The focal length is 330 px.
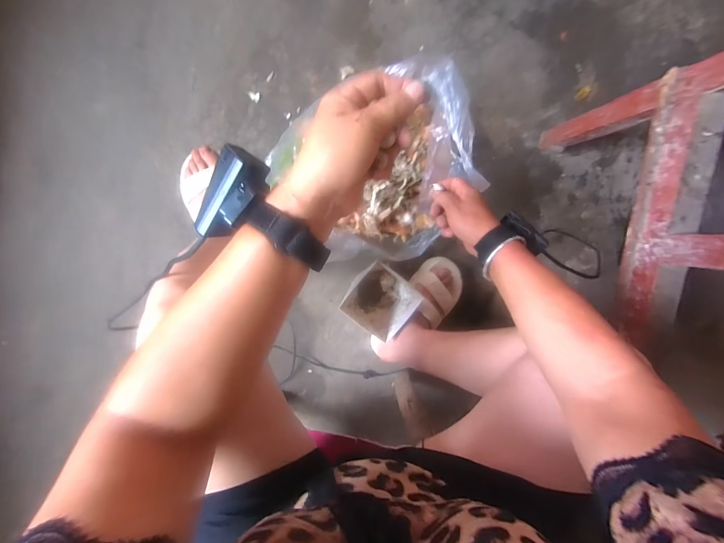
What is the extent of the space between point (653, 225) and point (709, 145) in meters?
0.111

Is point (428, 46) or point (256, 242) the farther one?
point (428, 46)

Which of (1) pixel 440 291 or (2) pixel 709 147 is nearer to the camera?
(2) pixel 709 147

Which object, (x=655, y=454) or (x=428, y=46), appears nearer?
(x=655, y=454)

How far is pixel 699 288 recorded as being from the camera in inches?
27.68

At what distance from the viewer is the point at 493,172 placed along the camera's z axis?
76.0 cm

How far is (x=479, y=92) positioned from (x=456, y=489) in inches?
30.60

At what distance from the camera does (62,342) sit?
757mm

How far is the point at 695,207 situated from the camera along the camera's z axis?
44.8cm

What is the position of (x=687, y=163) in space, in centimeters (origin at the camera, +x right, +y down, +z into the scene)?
(42.3, -14.0, 43.5)

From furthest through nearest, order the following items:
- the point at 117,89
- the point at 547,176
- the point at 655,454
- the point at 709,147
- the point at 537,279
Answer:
the point at 547,176, the point at 117,89, the point at 709,147, the point at 537,279, the point at 655,454

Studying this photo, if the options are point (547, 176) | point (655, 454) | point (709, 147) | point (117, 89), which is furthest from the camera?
point (547, 176)

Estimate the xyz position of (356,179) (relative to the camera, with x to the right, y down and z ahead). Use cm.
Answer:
(-0.4, -7.2, 25.9)

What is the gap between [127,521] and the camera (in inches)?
6.92

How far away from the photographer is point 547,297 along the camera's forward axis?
358mm

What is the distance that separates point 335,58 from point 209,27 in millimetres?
249

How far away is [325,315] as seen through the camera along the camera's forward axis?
770 mm

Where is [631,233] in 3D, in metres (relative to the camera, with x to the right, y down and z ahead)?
(0.393, -0.055, 0.488)

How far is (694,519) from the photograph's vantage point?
184 mm

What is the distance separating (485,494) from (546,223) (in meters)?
0.576

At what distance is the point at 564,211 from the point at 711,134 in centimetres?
34.6

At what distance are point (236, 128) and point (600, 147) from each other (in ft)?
2.623

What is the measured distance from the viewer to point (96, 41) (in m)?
0.633
